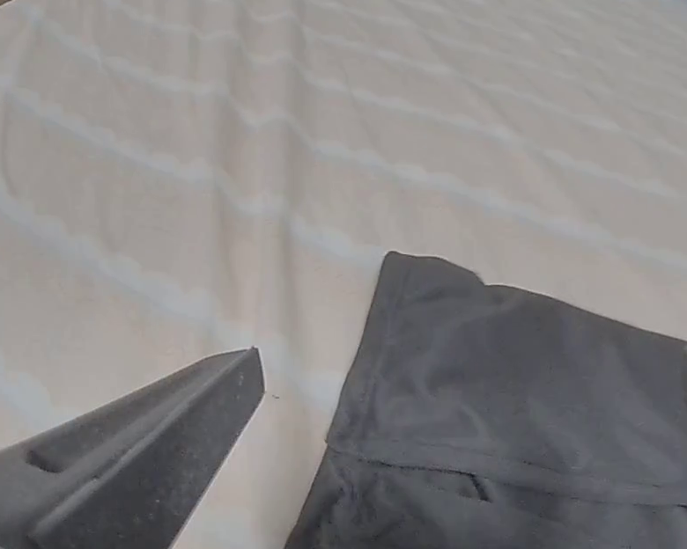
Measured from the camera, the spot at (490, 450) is 18.2cm away.
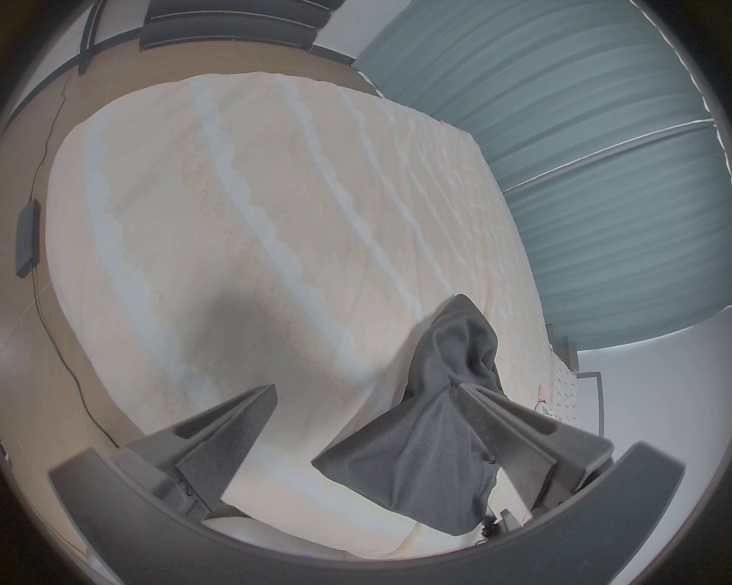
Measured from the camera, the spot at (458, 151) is 45.5cm away.
